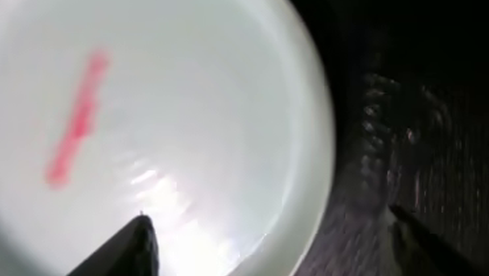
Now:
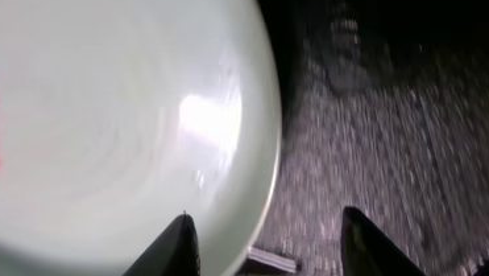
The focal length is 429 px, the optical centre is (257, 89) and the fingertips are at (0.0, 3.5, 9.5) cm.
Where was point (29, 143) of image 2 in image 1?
[98, 175]
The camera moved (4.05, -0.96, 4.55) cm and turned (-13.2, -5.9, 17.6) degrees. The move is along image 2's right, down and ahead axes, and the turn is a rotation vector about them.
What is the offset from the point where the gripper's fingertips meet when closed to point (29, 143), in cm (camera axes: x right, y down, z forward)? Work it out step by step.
In image 1: (98, 175)
Lens distortion: small
With the camera's turn undone = (98, 175) rotated by (13.2, 5.9, -17.6) degrees = (166, 110)
Disparity in x = 166 − 29 = 137 px
Pixels from centre = 166 − 257 = -91 px
Depth = (focal length × move right − pixels from centre × move ahead) / disparity = (429 × 4.05 − (-91) × 4.55) / 137 = (1737.45 − (-414.05)) / 137 = 2151.5 / 137 = 15.7 cm
Right of the camera = (x − centre x) × depth / focal length = (29 − 257) × 15.7 / 429 = -8.3 cm
Down from the camera = (y − centre y) × depth / focal length = (143 − 89) × 15.7 / 429 = 2.0 cm
Offset = (right, down, depth) − fingertips = (-8.3, 2.0, 15.7) − (0.0, 3.5, 9.5) = (-8.3, -1.5, 6.2) cm
Would closing now pinch that exact spot? no
